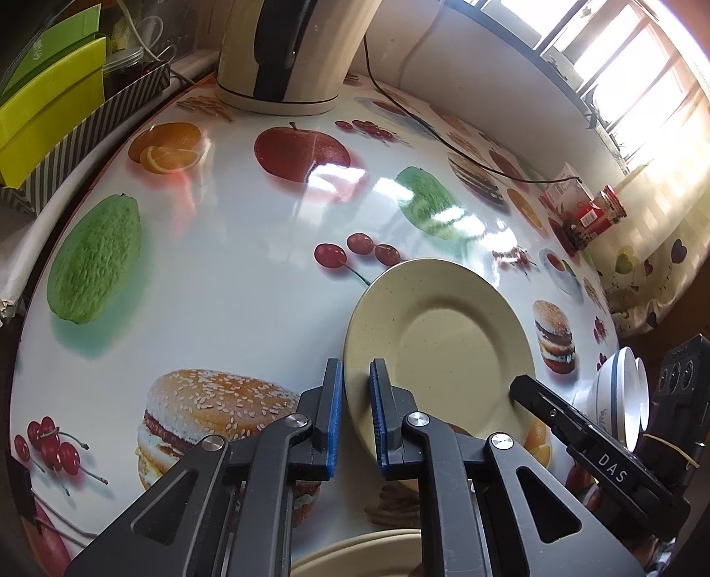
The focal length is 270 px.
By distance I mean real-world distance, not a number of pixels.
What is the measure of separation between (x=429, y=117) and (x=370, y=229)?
30.3cm

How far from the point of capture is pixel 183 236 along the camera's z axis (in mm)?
137

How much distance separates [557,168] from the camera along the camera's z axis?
1.496 feet

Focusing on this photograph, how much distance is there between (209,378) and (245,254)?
0.236 ft

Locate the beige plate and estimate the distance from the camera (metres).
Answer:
(443, 346), 0.156 metres

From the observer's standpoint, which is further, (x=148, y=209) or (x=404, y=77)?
(x=404, y=77)

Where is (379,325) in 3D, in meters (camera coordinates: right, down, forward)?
(0.014, 0.014, 0.140)

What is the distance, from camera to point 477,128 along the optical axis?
16.81 inches

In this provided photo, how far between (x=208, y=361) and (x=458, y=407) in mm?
140

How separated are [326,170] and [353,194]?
0.101ft

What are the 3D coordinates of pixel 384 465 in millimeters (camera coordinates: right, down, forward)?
(9, 47, 66)

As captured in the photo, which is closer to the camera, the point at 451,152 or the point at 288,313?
the point at 288,313

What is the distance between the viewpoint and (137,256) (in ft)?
0.395

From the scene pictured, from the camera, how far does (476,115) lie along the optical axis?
1.316 feet

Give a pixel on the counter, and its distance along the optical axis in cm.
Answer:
(249, 275), 14.3 cm

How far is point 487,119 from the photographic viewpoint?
1.325ft

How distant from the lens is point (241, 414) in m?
0.114

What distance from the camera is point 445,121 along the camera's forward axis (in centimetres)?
36.9

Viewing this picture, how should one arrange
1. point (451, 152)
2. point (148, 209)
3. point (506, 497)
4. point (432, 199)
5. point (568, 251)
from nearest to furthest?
point (506, 497) < point (148, 209) < point (432, 199) < point (451, 152) < point (568, 251)
